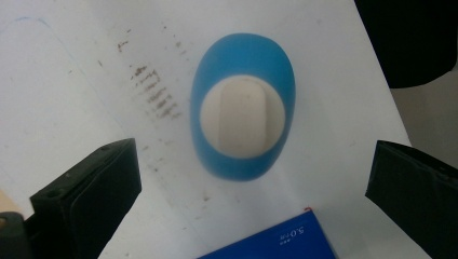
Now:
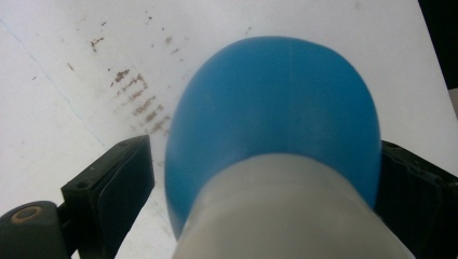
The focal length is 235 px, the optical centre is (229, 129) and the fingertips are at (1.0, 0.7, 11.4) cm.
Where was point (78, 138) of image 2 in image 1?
[101, 121]
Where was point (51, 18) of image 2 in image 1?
[88, 26]
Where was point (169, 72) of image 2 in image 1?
[177, 69]
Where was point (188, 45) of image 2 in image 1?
[193, 48]
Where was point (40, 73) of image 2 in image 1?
[75, 68]
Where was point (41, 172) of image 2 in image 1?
[67, 149]
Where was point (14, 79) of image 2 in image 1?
[54, 72]
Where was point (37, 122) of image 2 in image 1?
[68, 107]
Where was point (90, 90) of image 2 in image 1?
[114, 81]
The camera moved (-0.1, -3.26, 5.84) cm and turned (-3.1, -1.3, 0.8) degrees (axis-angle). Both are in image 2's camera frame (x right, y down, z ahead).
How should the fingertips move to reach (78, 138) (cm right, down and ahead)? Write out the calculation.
In image 1: (101, 121)
Lens distortion: small
Without the rotation = (101, 121) rotated by (3.1, 1.3, -0.8) degrees = (107, 110)
Disparity in x = 107 - 78 = 29 px
Pixels from centre = 107 - 229 = -122 px
Depth = (focal length * move right - pixels from centre * move ahead) / disparity = (235 * (-0.1) - (-122) * 5.84) / 29 = (-23.5 - (-712.48)) / 29 = 688.98 / 29 = 23.8 cm
Right of the camera ~ -15.5 cm
Down from the camera ~ 0.9 cm
From the fingertips = (right, down, depth) - fingertips = (-15.5, 0.9, 23.8) - (1.0, 0.7, 11.4) = (-16.5, 0.2, 12.4) cm
Between the fingers? no
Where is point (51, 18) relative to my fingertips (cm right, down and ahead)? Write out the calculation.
In image 1: (88, 26)
Lens distortion: small
Without the rotation = (88, 26) rotated by (3.1, 1.3, -0.8) degrees = (90, 14)
Disparity in x = 90 - 51 = 39 px
Pixels from centre = 90 - 229 = -139 px
Depth = (focal length * move right - pixels from centre * move ahead) / disparity = (235 * (-0.1) - (-139) * 5.84) / 39 = (-23.5 - (-811.76)) / 39 = 788.26 / 39 = 20.2 cm
Right of the camera ~ -15.5 cm
Down from the camera ~ -9.6 cm
From the fingertips = (right, down, depth) - fingertips = (-15.5, -9.6, 20.2) - (1.0, 0.7, 11.4) = (-16.5, -10.3, 8.8) cm
Between the fingers? no
